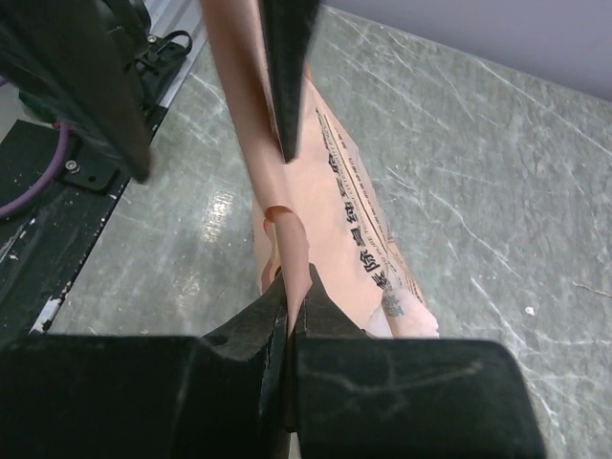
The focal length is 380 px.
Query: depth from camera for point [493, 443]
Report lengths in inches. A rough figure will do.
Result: Point [493, 443] sits about 1 inch away.
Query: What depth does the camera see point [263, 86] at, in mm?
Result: Point [263, 86] sits about 114 millimeters away.
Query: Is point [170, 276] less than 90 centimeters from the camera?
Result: Yes
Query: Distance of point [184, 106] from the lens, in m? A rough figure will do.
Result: Roughly 0.42 meters from the viewpoint.
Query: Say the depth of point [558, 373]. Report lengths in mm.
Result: It's roughly 369 millimeters from the lens.
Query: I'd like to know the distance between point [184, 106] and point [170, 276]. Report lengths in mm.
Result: I'd say 193 millimeters.
